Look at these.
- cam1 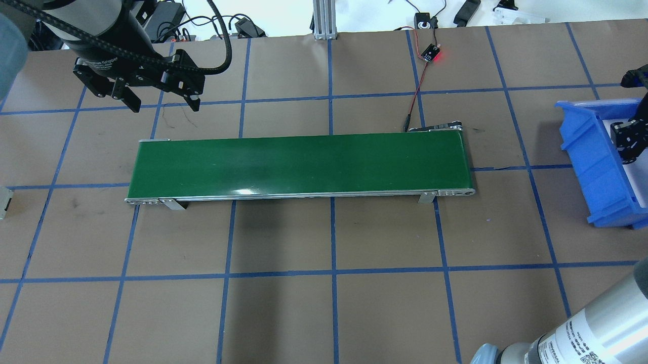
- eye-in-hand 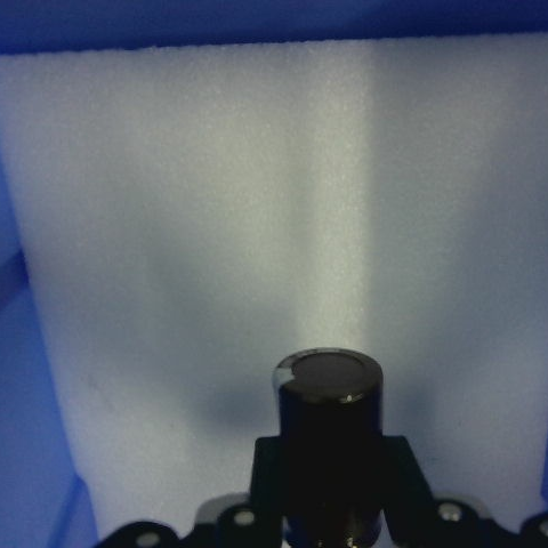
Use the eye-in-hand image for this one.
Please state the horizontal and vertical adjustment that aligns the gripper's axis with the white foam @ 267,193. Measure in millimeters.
left by 20 millimeters / up by 84 millimeters
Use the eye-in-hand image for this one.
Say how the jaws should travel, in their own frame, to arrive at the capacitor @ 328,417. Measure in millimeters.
left by 2 millimeters / up by 24 millimeters / back by 20 millimeters
